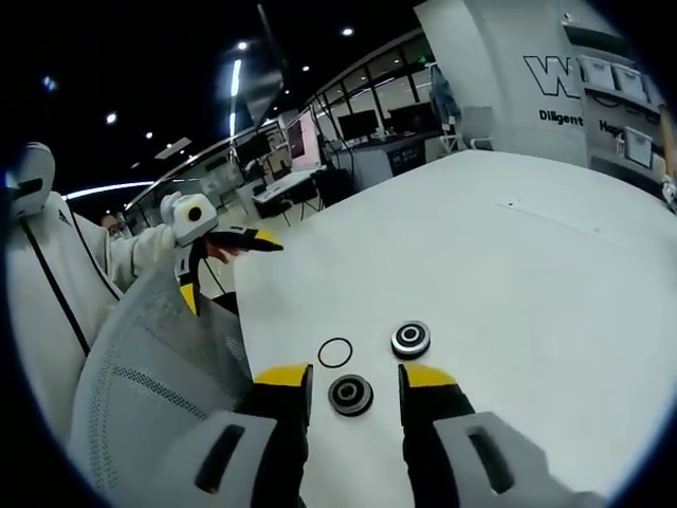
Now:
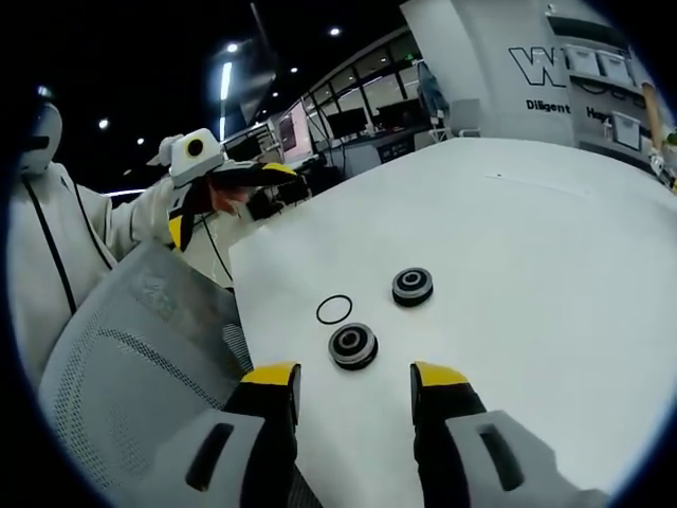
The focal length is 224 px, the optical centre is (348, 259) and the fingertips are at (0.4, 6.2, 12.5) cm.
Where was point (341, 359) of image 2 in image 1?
[340, 408]
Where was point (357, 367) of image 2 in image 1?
[354, 414]
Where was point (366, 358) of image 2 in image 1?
[363, 408]
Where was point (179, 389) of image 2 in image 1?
[190, 421]
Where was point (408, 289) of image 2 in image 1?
[407, 345]
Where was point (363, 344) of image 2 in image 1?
[360, 396]
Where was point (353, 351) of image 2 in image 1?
[351, 403]
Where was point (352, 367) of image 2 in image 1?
[350, 414]
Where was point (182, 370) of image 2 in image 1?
[191, 402]
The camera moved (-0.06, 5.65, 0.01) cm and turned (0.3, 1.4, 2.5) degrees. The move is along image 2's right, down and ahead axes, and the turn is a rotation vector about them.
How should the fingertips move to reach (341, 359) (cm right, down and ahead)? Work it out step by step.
Same point in image 1: (340, 408)
Lens distortion: too large to triangulate
Estimated depth ≈ 17.2 cm
Right of the camera ≈ -0.6 cm
Down from the camera ≈ 8.2 cm
From the fingertips = (right, down, depth) - fingertips = (-0.6, 8.2, 17.2) - (0.4, 6.2, 12.5) = (-1.0, 2.0, 4.7) cm
Between the fingers? no
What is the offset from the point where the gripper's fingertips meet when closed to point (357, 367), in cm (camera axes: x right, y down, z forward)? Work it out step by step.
Same point in image 1: (354, 414)
Lens distortion: too large to triangulate
Estimated depth ≈ 17.4 cm
Right of the camera ≈ 0.7 cm
Down from the camera ≈ 9.1 cm
From the fingertips = (right, down, depth) - fingertips = (0.7, 9.1, 17.4) - (0.4, 6.2, 12.5) = (0.3, 2.9, 4.9) cm
Between the fingers? no
